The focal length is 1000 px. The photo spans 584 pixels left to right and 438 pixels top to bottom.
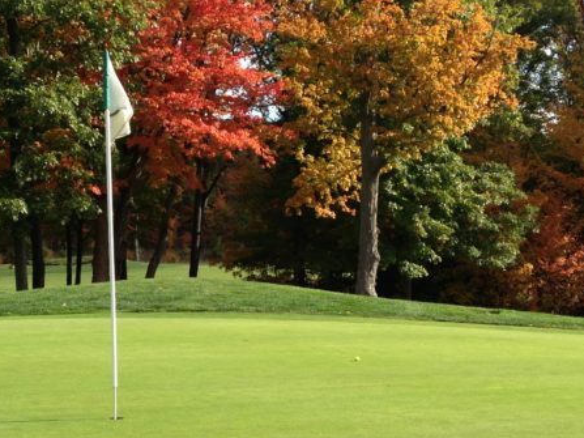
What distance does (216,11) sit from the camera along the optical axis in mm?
27025

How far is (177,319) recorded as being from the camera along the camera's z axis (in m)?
15.3

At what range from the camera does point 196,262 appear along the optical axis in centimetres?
4051

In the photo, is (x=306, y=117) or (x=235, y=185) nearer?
(x=306, y=117)

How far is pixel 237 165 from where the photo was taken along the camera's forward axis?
39.4 metres

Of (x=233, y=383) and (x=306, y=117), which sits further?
(x=306, y=117)

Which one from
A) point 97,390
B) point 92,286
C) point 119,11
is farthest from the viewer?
point 119,11

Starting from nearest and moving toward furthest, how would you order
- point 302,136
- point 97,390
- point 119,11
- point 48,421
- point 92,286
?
1. point 48,421
2. point 97,390
3. point 92,286
4. point 119,11
5. point 302,136

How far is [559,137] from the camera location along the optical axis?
117ft

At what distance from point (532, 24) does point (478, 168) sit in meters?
10.3

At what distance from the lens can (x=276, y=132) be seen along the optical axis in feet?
90.5

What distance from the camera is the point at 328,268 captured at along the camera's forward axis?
115 feet

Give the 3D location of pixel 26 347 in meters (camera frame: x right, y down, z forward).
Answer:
(-2.99, 1.44, 11.11)

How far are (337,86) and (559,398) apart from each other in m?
19.5

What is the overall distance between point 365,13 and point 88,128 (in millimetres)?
7685

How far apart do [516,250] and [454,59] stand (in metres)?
10.1

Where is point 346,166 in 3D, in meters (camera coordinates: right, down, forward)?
(1.49, -1.46, 27.87)

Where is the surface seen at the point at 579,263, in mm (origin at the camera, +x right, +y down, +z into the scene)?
(9621, 1473, 34706)

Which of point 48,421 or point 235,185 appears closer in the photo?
point 48,421

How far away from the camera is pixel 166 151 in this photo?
1096 inches

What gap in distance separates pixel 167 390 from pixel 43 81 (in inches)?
715

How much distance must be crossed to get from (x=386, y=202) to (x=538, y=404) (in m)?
24.9

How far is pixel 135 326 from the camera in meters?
13.8
